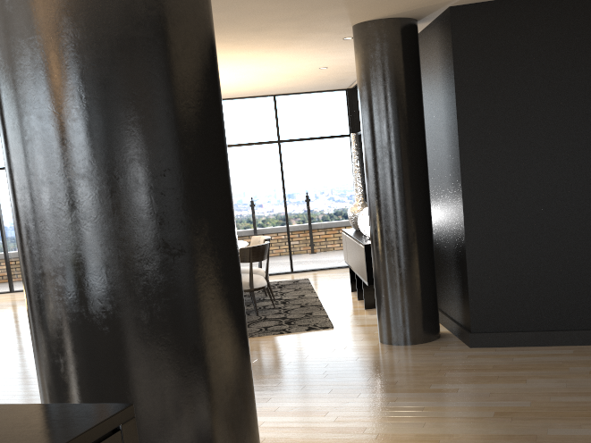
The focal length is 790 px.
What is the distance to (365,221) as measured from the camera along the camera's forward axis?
8.53 meters

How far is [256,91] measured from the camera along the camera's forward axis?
452 inches

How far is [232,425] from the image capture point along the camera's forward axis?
10.8 ft

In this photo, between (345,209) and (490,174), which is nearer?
(490,174)

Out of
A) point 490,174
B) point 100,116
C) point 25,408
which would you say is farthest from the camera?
point 490,174

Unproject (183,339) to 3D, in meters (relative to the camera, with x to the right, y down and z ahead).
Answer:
(-0.44, 0.47, 3.14)

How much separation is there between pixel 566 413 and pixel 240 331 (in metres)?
2.31

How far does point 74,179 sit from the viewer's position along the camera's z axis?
118 inches

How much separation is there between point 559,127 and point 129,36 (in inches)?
157

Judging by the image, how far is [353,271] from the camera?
370 inches

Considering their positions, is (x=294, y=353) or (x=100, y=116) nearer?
(x=100, y=116)

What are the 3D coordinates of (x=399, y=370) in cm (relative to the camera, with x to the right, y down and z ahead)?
(79, 114, 593)

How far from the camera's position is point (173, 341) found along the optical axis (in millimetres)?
3119

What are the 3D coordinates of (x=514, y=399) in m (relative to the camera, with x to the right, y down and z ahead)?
(1.41, 1.14, 4.91)

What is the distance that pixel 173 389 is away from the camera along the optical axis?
3.12 m

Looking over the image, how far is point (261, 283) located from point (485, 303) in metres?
3.25

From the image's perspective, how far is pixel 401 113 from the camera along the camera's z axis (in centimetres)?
659

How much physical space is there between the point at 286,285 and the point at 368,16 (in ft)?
17.3

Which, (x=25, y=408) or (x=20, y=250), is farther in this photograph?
(x=20, y=250)

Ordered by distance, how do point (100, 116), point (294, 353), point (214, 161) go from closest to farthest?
1. point (100, 116)
2. point (214, 161)
3. point (294, 353)

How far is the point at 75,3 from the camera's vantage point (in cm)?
297

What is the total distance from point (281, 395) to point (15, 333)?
4888mm

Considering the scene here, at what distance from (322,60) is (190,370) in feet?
20.1
